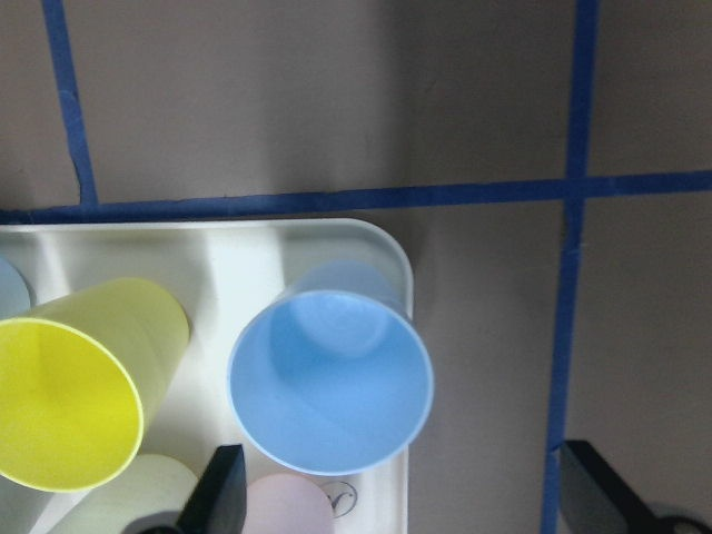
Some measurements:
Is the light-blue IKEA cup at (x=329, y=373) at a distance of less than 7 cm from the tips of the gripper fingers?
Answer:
No
